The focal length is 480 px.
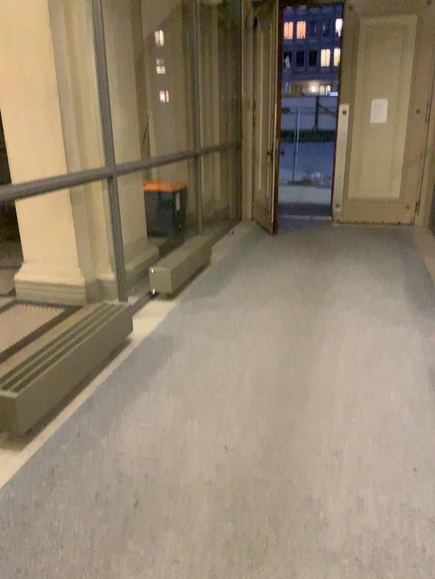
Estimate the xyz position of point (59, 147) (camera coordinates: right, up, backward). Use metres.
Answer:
(-1.26, 1.09, -3.84)

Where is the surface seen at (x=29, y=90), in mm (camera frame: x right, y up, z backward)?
(-1458, 1504, -3744)

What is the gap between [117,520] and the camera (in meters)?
1.90

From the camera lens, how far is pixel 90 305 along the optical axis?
4.17 meters

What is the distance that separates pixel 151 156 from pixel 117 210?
2.76 ft

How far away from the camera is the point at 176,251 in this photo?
453 centimetres

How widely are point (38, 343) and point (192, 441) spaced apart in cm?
174

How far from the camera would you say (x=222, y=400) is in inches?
107

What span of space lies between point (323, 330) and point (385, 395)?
94 centimetres

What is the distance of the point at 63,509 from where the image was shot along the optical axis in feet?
6.43

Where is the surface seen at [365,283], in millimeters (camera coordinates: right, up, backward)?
(1432, 4, -4641)

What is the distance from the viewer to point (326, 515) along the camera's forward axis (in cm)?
191

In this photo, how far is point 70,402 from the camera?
8.77 feet

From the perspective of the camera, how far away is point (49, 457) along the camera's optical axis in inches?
89.4

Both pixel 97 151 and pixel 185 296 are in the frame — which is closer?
pixel 97 151

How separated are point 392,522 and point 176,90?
437 centimetres

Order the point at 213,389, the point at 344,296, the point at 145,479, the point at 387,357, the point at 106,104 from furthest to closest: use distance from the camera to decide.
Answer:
1. the point at 344,296
2. the point at 106,104
3. the point at 387,357
4. the point at 213,389
5. the point at 145,479

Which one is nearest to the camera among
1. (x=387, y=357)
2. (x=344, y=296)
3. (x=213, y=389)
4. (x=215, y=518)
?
(x=215, y=518)

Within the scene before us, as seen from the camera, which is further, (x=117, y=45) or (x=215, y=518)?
(x=117, y=45)

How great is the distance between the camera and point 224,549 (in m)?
1.77

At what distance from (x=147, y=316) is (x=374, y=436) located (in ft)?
6.78

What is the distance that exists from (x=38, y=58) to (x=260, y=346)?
2.73 m

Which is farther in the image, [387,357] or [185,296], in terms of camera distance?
[185,296]
